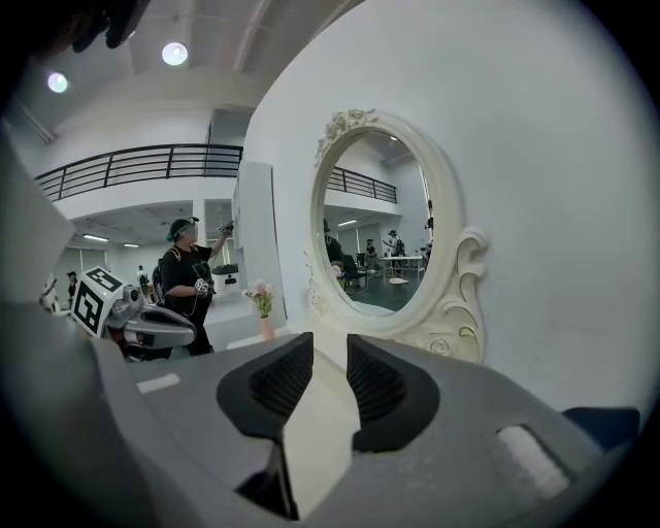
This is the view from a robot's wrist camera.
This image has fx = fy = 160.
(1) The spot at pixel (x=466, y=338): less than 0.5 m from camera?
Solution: yes
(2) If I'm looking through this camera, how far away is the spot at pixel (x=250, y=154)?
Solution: 1.87 m
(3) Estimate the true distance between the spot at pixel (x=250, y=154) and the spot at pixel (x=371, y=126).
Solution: 2.36 m
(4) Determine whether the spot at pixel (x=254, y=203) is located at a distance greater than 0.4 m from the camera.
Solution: yes
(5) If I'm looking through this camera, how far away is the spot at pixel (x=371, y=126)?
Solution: 0.31 m
